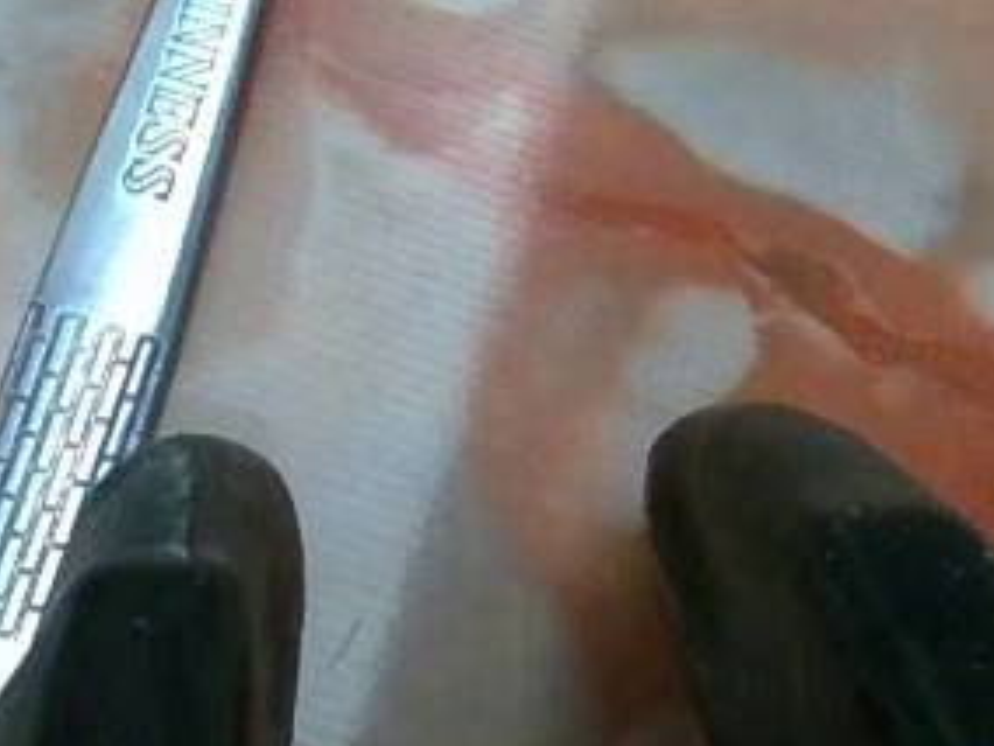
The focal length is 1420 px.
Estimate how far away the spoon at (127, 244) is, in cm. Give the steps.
Physical size: about 1.1 cm
Opposite edges: (63, 223), (196, 268)
Apparent size = sqrt((196 - 63)^2 + (268 - 223)^2) = 140 px
Distance from the camera = focal length * physical size / apparent size = 1420 * 1.1 / 140 = 11.2 cm
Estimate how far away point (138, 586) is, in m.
0.070
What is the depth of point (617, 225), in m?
0.126
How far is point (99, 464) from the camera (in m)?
0.109
